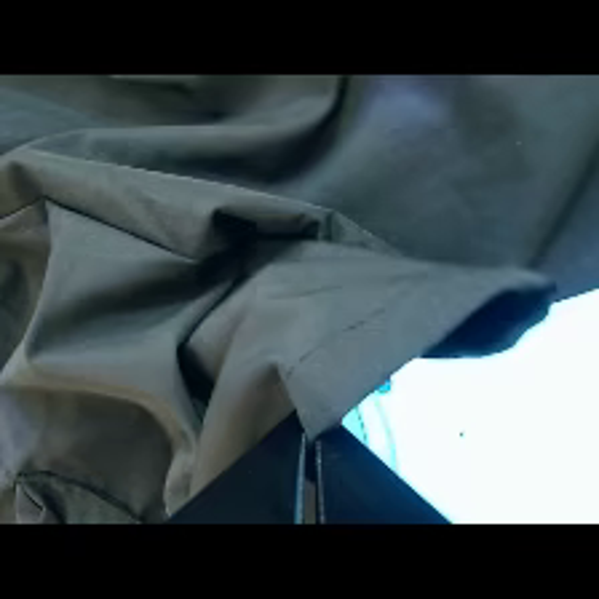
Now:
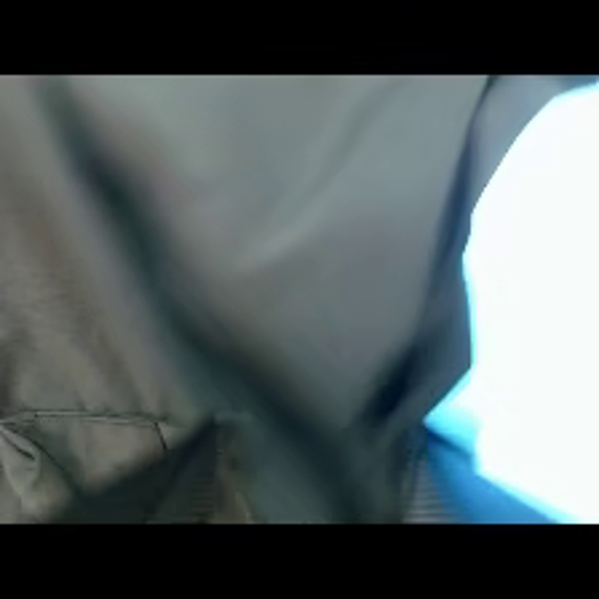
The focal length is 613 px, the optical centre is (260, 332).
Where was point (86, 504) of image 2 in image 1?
on the gripper
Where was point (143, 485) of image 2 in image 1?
on the gripper
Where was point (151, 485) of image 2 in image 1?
on the gripper
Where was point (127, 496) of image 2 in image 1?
on the gripper
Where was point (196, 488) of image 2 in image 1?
on the gripper
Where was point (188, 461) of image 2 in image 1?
on the gripper
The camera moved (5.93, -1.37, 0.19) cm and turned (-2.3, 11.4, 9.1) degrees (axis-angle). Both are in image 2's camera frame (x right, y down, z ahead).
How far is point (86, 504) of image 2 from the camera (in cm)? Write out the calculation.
Match in image 1: it moves with the camera, so can't triangulate
Estimated depth ≈ 11.0 cm
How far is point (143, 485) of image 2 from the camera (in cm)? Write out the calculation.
Match in image 1: it moves with the camera, so can't triangulate
Estimated depth ≈ 11.7 cm
